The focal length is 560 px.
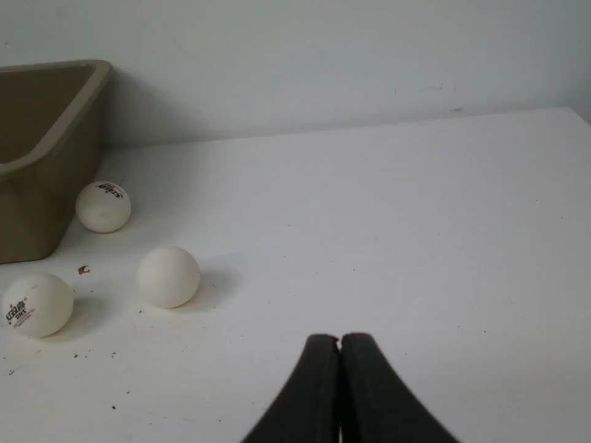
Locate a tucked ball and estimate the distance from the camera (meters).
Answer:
(102,207), 0.425 meters

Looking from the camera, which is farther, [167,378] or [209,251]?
[209,251]

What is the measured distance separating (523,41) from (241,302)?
0.40 metres

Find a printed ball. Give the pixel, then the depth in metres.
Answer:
[37, 304], 0.335 metres

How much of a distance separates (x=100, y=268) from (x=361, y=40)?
32.3 centimetres

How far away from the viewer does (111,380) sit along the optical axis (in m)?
0.32

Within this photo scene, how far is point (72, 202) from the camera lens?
0.45 m

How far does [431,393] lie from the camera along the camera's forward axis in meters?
0.29

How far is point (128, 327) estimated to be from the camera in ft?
1.17

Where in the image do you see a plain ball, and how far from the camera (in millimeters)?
(168, 277), 347 millimeters

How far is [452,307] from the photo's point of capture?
1.138 ft

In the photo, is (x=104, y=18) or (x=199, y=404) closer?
(x=199, y=404)

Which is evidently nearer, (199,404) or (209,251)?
(199,404)

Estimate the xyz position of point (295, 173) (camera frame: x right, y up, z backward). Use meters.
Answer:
(0.000, 0.044, -0.506)

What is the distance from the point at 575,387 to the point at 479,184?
0.21 meters

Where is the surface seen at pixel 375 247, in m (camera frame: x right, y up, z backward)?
(0.058, -0.019, -0.405)

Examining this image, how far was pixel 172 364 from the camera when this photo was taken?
328 millimetres

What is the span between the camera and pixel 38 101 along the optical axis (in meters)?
0.55

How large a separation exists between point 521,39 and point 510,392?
0.39 meters

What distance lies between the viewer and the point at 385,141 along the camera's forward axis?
54.4 cm
